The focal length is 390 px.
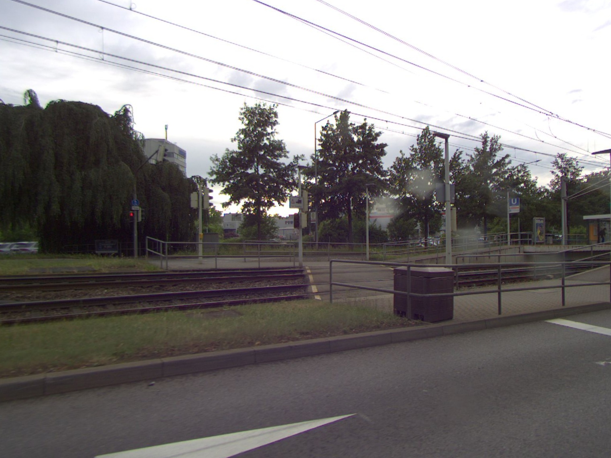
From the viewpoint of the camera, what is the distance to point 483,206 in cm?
4562

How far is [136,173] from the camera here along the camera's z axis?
87.7ft

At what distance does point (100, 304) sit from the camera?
325 inches

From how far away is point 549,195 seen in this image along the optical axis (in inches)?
2551

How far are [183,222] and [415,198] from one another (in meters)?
23.5

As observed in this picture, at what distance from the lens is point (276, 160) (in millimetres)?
30316

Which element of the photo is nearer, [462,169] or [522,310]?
[522,310]

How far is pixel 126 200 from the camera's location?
26526 mm

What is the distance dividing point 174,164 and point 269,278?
733 inches

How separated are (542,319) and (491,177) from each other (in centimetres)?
4601

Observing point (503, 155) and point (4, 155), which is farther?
point (503, 155)

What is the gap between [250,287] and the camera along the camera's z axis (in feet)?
34.4

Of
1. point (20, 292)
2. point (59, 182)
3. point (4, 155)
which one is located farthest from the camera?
point (59, 182)

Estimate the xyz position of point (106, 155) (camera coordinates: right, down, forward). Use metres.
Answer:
(-12.99, -4.66, 26.15)

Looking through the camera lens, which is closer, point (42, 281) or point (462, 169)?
point (42, 281)

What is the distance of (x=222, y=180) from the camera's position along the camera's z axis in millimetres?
28715

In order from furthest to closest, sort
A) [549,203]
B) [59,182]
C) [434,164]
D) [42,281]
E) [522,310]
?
[549,203] → [434,164] → [59,182] → [42,281] → [522,310]

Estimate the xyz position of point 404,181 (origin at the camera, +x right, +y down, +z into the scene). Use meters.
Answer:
(10.28, -4.67, 40.65)

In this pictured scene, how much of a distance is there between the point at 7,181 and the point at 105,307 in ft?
64.4

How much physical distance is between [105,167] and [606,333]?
2695cm

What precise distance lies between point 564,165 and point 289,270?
65.3 m

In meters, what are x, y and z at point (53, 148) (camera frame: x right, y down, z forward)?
(-15.23, -4.67, 24.23)

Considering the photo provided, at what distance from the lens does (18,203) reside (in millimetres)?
23237
